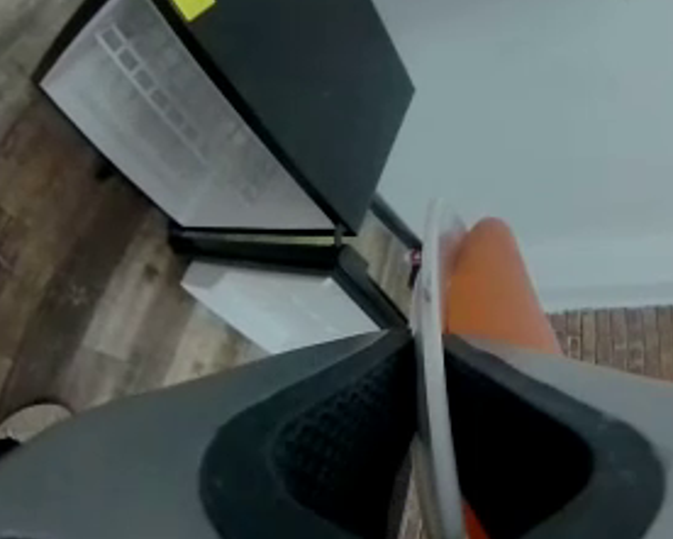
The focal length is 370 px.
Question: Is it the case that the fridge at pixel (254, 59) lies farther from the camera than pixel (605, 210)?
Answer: No

